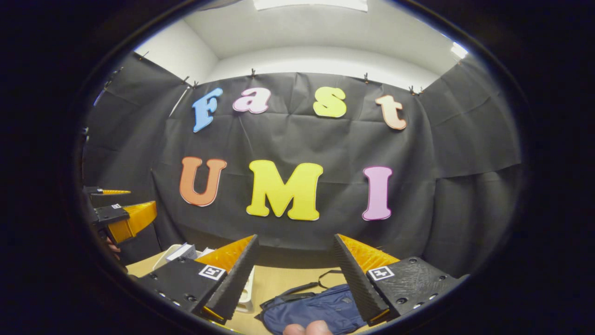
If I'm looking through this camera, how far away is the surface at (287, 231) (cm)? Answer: About 70.8 cm.
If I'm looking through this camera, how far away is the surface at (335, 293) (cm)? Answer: About 50.9 cm.
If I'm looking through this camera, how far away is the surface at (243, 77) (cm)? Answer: About 79.4 cm.
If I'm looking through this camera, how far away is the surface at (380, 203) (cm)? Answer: About 67.0 cm.
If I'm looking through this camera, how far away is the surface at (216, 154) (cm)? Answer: About 76.2 cm.
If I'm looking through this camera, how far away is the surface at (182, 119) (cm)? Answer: About 73.7 cm.
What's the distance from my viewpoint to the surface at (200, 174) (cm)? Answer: About 74.4 cm.
